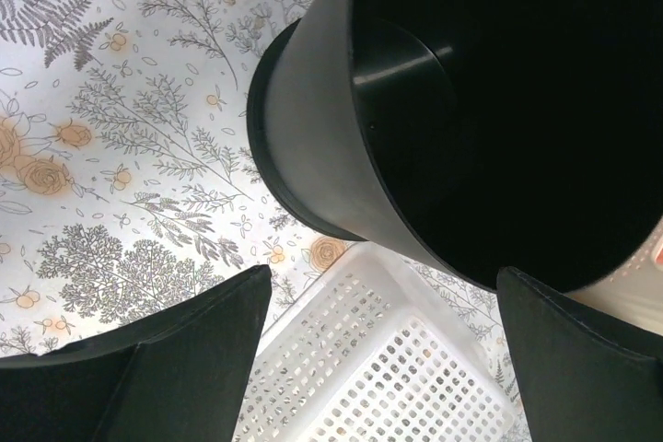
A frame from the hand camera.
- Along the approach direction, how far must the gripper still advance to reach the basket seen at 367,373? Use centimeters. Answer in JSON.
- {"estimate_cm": 3.6}
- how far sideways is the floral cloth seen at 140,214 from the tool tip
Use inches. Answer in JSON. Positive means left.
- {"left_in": 8.3}
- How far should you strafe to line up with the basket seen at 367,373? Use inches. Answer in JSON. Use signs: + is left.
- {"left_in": 0.7}
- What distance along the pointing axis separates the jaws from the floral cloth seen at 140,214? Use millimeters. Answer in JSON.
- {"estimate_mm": 140}
